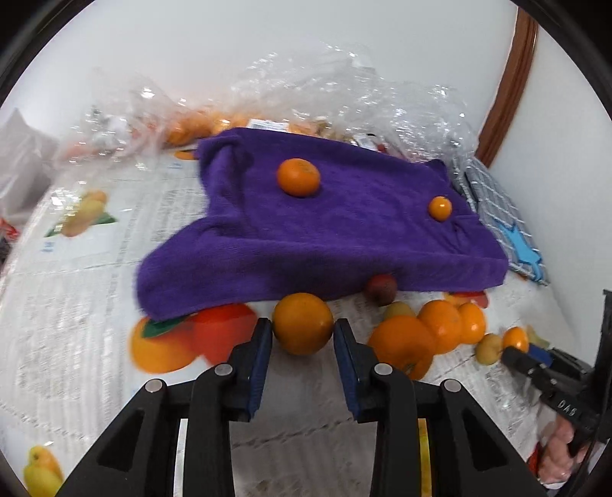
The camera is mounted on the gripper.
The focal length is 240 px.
<question>Listing them right to left as the camera sees them, which should I name first, the small orange fruit seen at (298, 178) or the large orange seen at (440, 316)?
A: the large orange
B: the small orange fruit</question>
<answer>A</answer>
<question>Suppose the picture is mirrored left-to-right. Is the yellow-green fruit seen at (394, 309) then to the left or right of the small orange fruit seen at (298, 178)?
A: left
B: right</question>
<answer>A</answer>
<question>For a loop over y counting down from height-1 in top-left-origin pixel coordinates, which is reached first, the small orange fruit seen at (298, 178) or the yellow-green fruit seen at (394, 309)?
A: the small orange fruit
B: the yellow-green fruit</question>
<answer>B</answer>
<question>If someone blew on the large orange seen at (440, 316) from the side facing away from the middle of the photo, which way would it drift in the image, left or right?
A: left
B: right</question>
<answer>A</answer>
